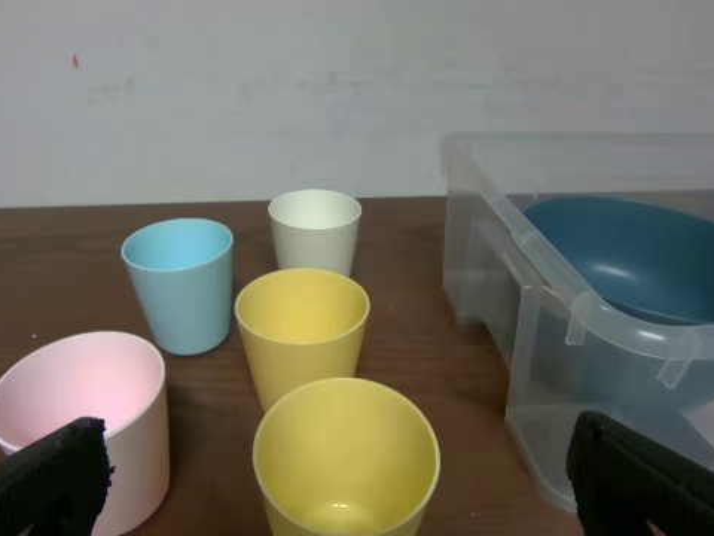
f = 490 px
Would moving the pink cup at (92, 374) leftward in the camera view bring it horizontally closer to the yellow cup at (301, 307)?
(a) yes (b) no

b

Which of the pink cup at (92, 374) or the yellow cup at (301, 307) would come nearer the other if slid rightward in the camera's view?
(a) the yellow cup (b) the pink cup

b

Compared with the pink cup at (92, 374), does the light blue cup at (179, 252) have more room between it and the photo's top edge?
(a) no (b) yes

a

